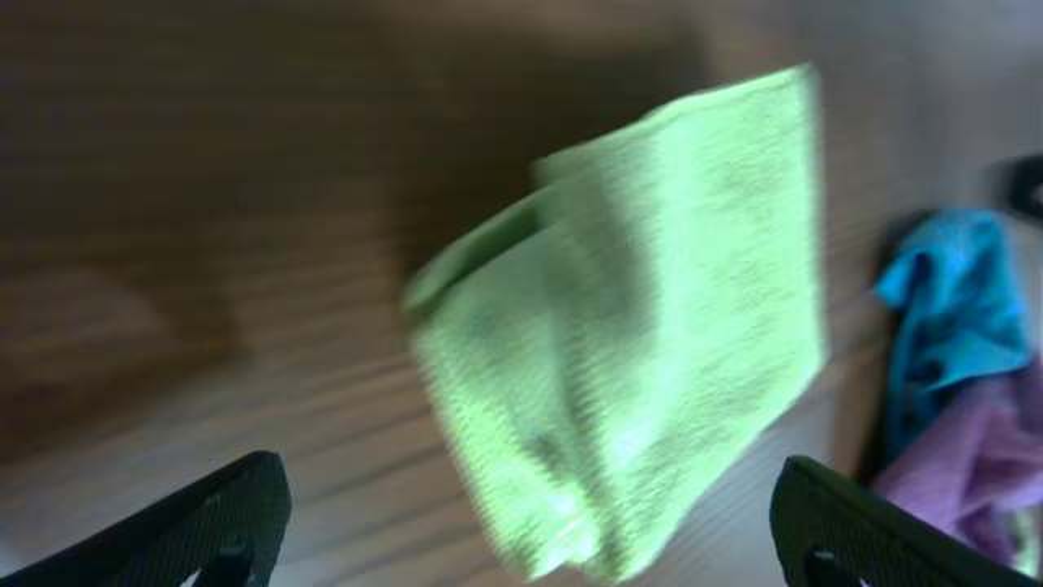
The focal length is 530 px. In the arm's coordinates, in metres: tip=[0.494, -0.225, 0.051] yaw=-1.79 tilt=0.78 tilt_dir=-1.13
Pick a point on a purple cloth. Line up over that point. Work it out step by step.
Purple cloth: pixel (965, 475)
Where the gripper would land: (383, 416)
Gap right in the picture ≈ 0.340 m
Gap up in the picture ≈ -0.073 m
Picture right, in the arm's axes = (cos(yaw), sin(yaw)) = (cos(-1.79), sin(-1.79)) = (-0.217, -0.976)
Picture up, in the arm's axes = (-sin(yaw), cos(yaw)) = (0.976, -0.217)
Move = gap right × picture right + gap up × picture up = 0.340 × (-0.217, -0.976) + (-0.073) × (0.976, -0.217) = (-0.145, -0.316) m
Goal = tip + move = (0.494, -0.225) + (-0.145, -0.316) = (0.349, -0.541) m
Distance to move = √((-0.145)² + (-0.316)²) = 0.348 m
Lined up before moving (within 0.02 m)? 0.348 ≥ 0.02, so no
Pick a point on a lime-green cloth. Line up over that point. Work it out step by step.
Lime-green cloth: pixel (616, 312)
Where the gripper would land: (383, 416)
Gap right in the picture ≈ 0.051 m
Gap up in the picture ≈ 0.029 m
Picture right, in the arm's axes = (cos(yaw), sin(yaw)) = (cos(-1.79), sin(-1.79)) = (-0.217, -0.976)
Picture up, in the arm's axes = (-sin(yaw), cos(yaw)) = (0.976, -0.217)
Move = gap right × picture right + gap up × picture up = 0.051 × (-0.217, -0.976) + 0.029 × (0.976, -0.217) = (0.017, -0.056) m
Goal = tip + move = (0.494, -0.225) + (0.017, -0.056) = (0.511, -0.281) m
Distance to move = √(0.017² + (-0.056)²) = 0.059 m
Lined up before moving (within 0.02 m)? 0.059 ≥ 0.02, so no
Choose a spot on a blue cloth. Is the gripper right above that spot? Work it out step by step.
Blue cloth: pixel (947, 284)
Where the gripper would land: (383, 416)
Gap right in the picture ≈ 0.360 m
Gap up in the picture ≈ 0.040 m
Picture right, in the arm's axes = (cos(yaw), sin(yaw)) = (cos(-1.79), sin(-1.79)) = (-0.217, -0.976)
Picture up, in the arm's axes = (-sin(yaw), cos(yaw)) = (0.976, -0.217)
Move = gap right × picture right + gap up × picture up = 0.360 × (-0.217, -0.976) + 0.040 × (0.976, -0.217) = (-0.039, -0.360) m
Goal = tip + move = (0.494, -0.225) + (-0.039, -0.360) = (0.455, -0.585) m
Distance to move = √((-0.039)² + (-0.360)²) = 0.362 m
Lined up (within 0.02 m)? 0.362 ≥ 0.02, so no
